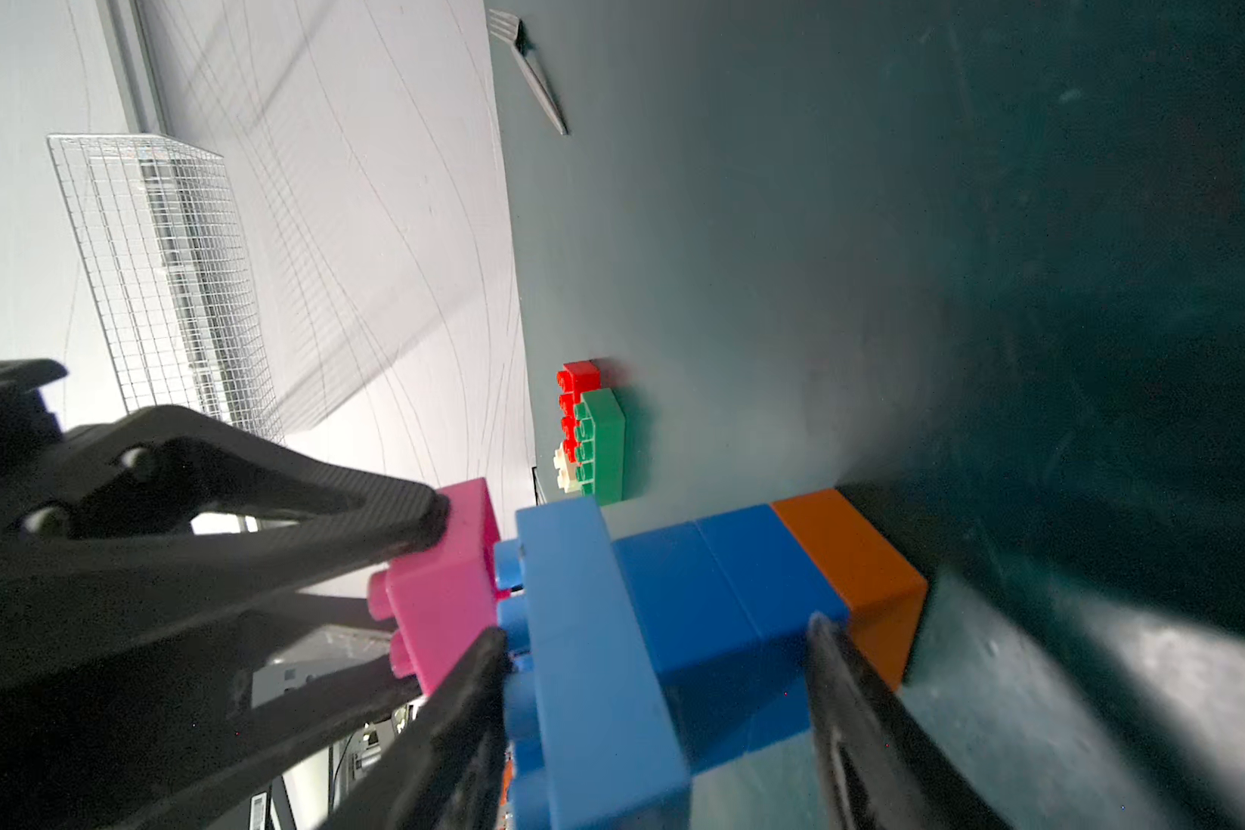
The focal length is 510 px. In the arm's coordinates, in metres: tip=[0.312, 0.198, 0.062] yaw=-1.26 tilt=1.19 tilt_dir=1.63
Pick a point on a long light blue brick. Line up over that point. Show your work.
Long light blue brick: pixel (577, 629)
Where the gripper would land: (874, 588)
Error right in the image: about 0.005 m, after correcting for the viewing angle (in raw pixels, the point is left of the landing spot)
Error up in the image: about 0.014 m, after correcting for the viewing angle (in raw pixels, the point is below the landing spot)
Image right, in the arm's axes = (cos(yaw), sin(yaw)) = (cos(-1.26), sin(-1.26)) = (0.306, -0.952)
Image up, in the arm's axes = (-sin(yaw), cos(yaw)) = (0.952, 0.306)
Move = error right * image right + error up * image up = 0.005 * (0.306, -0.952) + 0.014 * (0.952, 0.306) = (0.015, 0.000) m
Goal = tip + move = (0.312, 0.198) + (0.015, 0.000) = (0.327, 0.198) m
Length of the move = sqrt(0.015^2 + 0.000^2) = 0.015 m
Lined up already (within 0.02 m)? 0.015 < 0.02, so yes
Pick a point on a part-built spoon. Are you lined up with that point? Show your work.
Part-built spoon: pixel (695, 621)
Where the gripper would land: (874, 588)
Error right in the image: about 0.004 m
Error up in the image: about 0.009 m, after correcting for the viewing angle (in raw pixels, the point is below the landing spot)
Image right, in the arm's axes = (cos(yaw), sin(yaw)) = (cos(-1.26), sin(-1.26)) = (0.306, -0.952)
Image up, in the arm's axes = (-sin(yaw), cos(yaw)) = (0.952, 0.306)
Move = error right * image right + error up * image up = 0.004 * (0.306, -0.952) + 0.009 * (0.952, 0.306) = (0.010, -0.001) m
Goal = tip + move = (0.312, 0.198) + (0.010, -0.001) = (0.322, 0.197) m
Length of the move = sqrt(0.010^2 + (-0.001)^2) = 0.010 m
Lined up (within 0.02 m)? 0.010 < 0.02, so yes
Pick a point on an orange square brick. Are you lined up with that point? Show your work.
Orange square brick: pixel (853, 551)
Where the gripper would land: (874, 588)
Error right in the image: about 0.002 m
Error up in the image: about 0.013 m
Image right, in the arm's axes = (cos(yaw), sin(yaw)) = (cos(-1.26), sin(-1.26)) = (0.306, -0.952)
Image up, in the arm's axes = (-sin(yaw), cos(yaw)) = (0.952, 0.306)
Move = error right * image right + error up * image up = 0.002 * (0.306, -0.952) + 0.013 * (0.952, 0.306) = (0.013, 0.002) m
Goal = tip + move = (0.312, 0.198) + (0.013, 0.002) = (0.325, 0.200) m
Length of the move = sqrt(0.013^2 + 0.002^2) = 0.013 m
Lined up (within 0.02 m)? 0.013 < 0.02, so yes
